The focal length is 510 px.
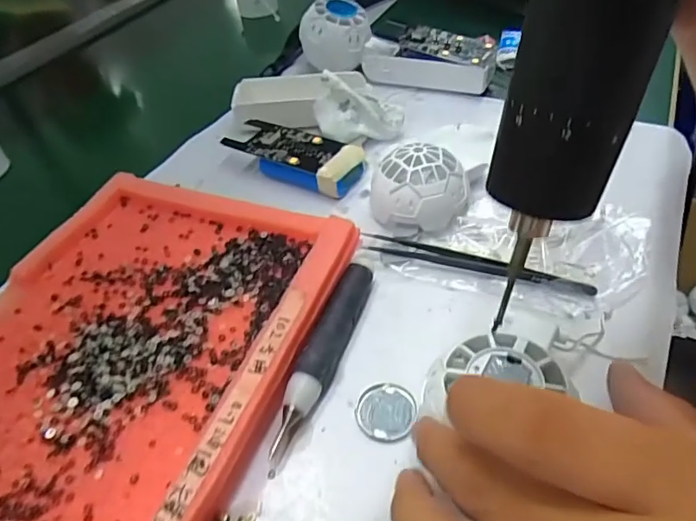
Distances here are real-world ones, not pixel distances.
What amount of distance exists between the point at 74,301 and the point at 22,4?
108.2 cm

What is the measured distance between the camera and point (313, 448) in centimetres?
22.8

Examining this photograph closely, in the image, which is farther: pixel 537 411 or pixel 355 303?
pixel 355 303

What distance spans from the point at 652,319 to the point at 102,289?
0.962ft

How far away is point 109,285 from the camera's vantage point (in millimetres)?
292

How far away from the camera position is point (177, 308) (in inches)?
10.74

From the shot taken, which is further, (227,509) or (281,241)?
(281,241)

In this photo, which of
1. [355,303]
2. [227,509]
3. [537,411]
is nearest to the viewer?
[537,411]

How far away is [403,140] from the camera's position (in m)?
0.384

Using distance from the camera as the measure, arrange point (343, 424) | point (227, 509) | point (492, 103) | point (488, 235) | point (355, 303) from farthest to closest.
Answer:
1. point (492, 103)
2. point (488, 235)
3. point (355, 303)
4. point (343, 424)
5. point (227, 509)

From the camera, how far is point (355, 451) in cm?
22.6

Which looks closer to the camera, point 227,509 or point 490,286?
point 227,509

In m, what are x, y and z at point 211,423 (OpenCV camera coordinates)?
(-0.056, 0.067, 0.210)

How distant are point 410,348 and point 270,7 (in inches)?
19.98

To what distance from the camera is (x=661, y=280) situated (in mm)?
268

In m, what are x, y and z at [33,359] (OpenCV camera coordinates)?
(-0.160, 0.050, 0.262)

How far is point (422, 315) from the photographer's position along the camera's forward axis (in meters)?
0.277

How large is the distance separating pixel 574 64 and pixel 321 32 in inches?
13.47

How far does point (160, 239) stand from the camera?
312 millimetres

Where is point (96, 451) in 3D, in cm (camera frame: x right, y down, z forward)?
(-10.9, 8.3, 22.2)

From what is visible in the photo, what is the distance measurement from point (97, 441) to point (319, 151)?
22.2 centimetres

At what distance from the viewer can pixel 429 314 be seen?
27.7cm

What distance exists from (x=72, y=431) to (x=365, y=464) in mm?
132
